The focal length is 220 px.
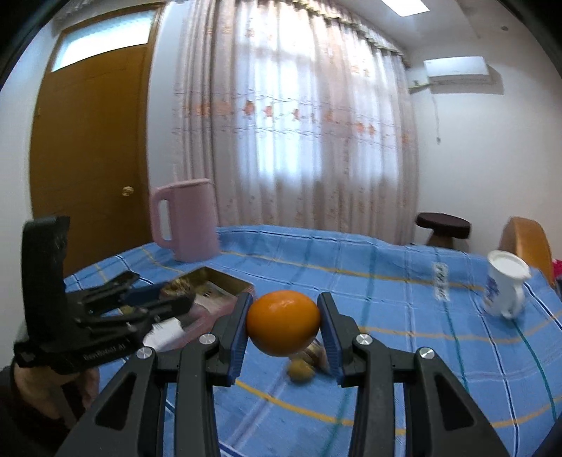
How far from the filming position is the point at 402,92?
1.714 m

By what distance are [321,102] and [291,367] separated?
1.614 meters

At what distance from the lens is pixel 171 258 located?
22.17 inches

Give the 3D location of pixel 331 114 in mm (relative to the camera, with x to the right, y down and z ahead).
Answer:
(338, -903, 1312)

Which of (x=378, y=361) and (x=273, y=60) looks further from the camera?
(x=273, y=60)

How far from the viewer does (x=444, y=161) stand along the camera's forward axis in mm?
1795

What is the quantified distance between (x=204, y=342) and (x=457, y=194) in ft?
8.685

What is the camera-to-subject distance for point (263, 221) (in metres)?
1.347

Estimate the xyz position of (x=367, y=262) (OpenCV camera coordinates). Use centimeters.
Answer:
(18.3, 4.4, 44.1)

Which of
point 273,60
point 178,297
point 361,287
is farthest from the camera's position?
point 273,60

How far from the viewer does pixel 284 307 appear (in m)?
0.096

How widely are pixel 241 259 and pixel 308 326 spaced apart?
46.8cm

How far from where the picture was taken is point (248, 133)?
1.133m

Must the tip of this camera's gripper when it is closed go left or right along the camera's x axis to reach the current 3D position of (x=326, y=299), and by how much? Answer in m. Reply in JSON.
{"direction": "right", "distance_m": 0.021}

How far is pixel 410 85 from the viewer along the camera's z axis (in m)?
1.747

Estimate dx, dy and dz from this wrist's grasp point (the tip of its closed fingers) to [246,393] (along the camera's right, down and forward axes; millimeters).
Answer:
(-42, 130, 62)

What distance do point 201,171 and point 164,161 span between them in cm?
22.0

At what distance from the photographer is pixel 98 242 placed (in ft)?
2.856

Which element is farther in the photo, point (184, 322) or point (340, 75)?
point (340, 75)

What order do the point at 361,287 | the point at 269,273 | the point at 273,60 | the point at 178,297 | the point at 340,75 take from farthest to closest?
the point at 340,75 > the point at 273,60 > the point at 269,273 > the point at 361,287 > the point at 178,297

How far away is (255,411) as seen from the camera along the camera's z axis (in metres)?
0.168

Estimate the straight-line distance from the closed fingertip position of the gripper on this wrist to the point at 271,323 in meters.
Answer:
0.038

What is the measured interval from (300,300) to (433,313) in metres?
0.325

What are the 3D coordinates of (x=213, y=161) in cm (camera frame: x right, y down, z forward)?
(-39.1, -44.5, 109.8)

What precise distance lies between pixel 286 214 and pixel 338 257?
1.007 metres

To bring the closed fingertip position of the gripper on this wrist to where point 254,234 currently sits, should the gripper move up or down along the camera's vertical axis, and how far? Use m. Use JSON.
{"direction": "up", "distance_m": 0.057}

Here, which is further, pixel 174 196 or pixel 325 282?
pixel 174 196
